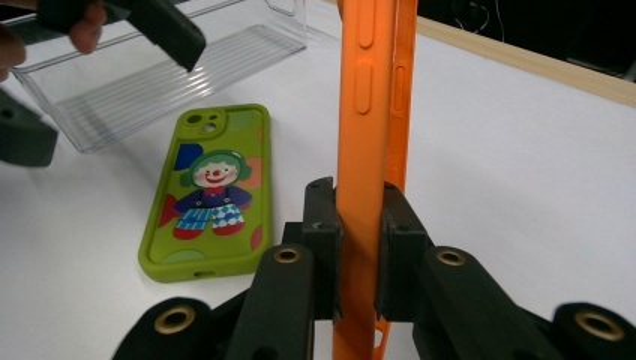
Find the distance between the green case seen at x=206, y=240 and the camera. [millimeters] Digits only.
189
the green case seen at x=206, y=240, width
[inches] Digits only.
3
